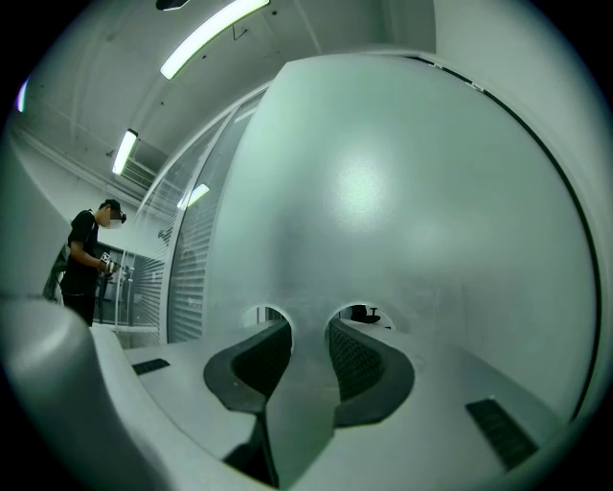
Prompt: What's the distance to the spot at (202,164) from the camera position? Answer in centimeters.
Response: about 53.5 cm

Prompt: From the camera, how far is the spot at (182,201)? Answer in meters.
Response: about 0.498 m

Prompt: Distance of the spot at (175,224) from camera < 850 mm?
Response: yes

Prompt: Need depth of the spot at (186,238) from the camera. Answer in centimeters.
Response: about 39.8 cm

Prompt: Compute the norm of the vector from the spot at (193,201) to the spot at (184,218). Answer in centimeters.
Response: about 7.3 cm

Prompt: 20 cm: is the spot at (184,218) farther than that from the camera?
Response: yes

